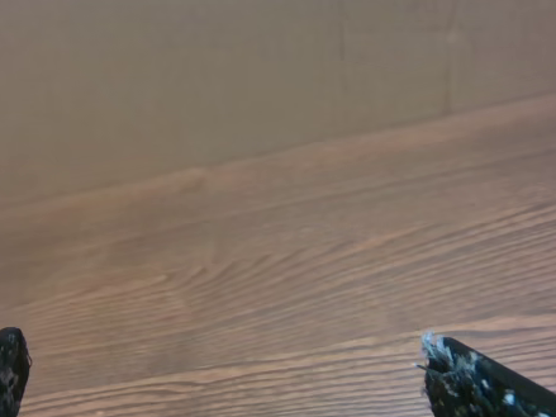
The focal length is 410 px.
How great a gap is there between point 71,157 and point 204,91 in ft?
0.744

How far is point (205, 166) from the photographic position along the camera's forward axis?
24.33 inches

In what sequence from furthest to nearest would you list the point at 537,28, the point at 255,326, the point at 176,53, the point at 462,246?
1. the point at 537,28
2. the point at 176,53
3. the point at 462,246
4. the point at 255,326

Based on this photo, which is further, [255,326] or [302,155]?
[302,155]

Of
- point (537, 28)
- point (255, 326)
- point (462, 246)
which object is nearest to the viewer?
point (255, 326)

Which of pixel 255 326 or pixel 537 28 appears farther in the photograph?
pixel 537 28

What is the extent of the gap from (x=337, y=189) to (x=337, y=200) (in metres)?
0.027

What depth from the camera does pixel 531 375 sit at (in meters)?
0.264

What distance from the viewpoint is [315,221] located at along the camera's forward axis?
444mm

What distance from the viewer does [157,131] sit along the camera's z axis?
1.934 ft

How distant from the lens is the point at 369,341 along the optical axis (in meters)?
0.302

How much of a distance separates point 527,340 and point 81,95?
0.568 m

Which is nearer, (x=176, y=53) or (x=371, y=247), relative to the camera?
(x=371, y=247)

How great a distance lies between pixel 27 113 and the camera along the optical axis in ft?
1.815

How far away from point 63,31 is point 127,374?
44.9 centimetres

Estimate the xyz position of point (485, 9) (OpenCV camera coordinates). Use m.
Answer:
(0.272, -0.262, 0.571)

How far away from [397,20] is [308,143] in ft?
0.653

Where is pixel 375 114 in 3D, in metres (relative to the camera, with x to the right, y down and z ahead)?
(0.141, -0.137, 0.618)

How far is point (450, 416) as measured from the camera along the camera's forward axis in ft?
0.295

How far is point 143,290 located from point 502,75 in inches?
22.31

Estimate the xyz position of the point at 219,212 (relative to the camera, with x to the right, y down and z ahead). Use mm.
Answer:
(-71, 5, 493)

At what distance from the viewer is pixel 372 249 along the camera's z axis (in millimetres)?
390

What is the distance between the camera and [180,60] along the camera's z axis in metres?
0.548
